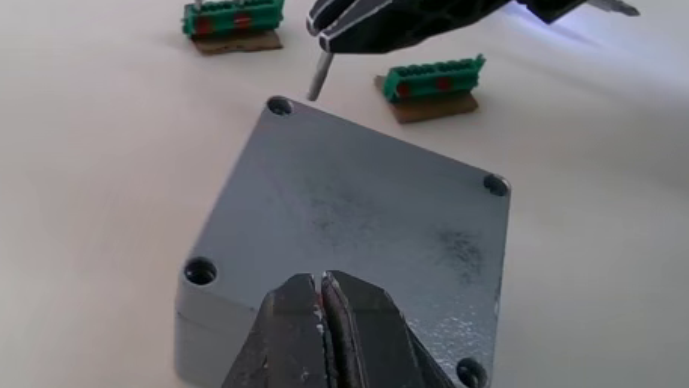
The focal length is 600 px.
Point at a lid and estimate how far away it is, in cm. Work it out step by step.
Position in the image: (359, 218)
Edge pixels: (219, 196), (501, 273)
Span in the image = √((501 − 219)² + (273 − 196)²) = 292 px
True span ≈ 7.6 cm
Depth = focal length × true span / span in the image = 600 × 7.6 / 292 = 15.6 cm
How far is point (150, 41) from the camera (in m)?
0.264
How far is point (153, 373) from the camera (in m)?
0.177
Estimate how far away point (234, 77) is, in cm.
26.0
